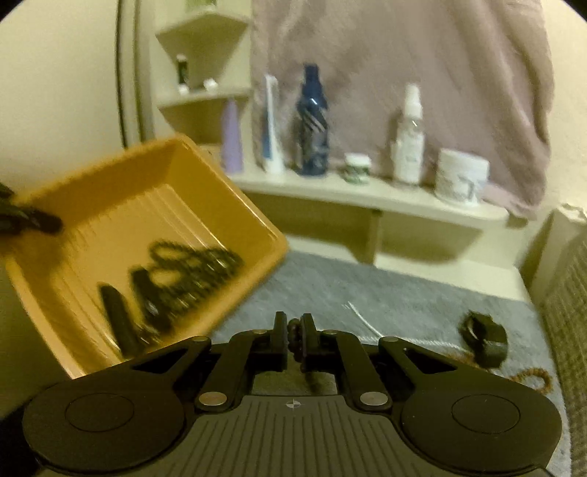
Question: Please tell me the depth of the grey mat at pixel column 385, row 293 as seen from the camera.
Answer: 294 millimetres

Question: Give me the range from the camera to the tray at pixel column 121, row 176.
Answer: 264 millimetres

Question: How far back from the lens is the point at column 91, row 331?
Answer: 205 millimetres

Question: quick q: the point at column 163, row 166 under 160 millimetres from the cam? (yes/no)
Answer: No

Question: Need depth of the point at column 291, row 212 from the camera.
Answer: 442 millimetres

